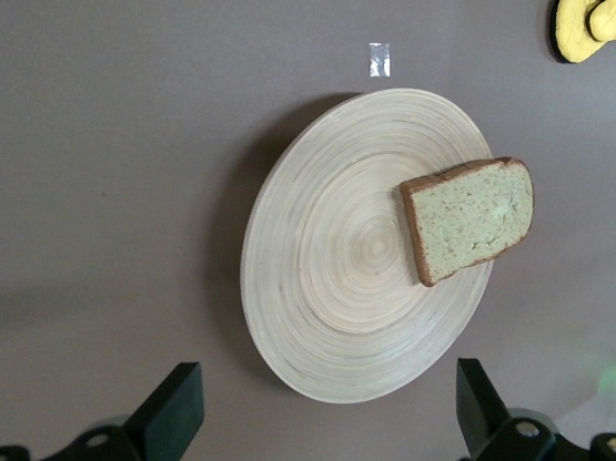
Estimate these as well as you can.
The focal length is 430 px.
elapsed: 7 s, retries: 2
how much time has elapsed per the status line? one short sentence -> 7 s have elapsed.
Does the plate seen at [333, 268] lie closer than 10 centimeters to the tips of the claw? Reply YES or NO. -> NO
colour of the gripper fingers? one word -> black
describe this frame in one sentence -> A slice of bread sits on a round pale plate on a grey surface, with two dark gripper fingers at the bottom and a yellow object in the top right corner.
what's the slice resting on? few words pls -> a round plate
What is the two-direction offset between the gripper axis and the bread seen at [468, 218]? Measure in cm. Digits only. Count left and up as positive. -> (-12.4, +2.5)
